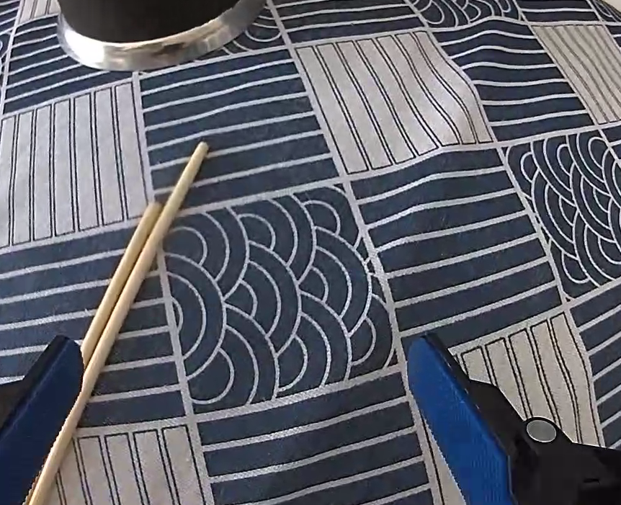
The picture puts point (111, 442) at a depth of 13 cm.
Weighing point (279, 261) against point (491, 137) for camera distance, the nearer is point (279, 261).
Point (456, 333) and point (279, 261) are 7 cm apart.
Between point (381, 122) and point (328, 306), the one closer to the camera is point (328, 306).
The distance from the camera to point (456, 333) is 15 cm.
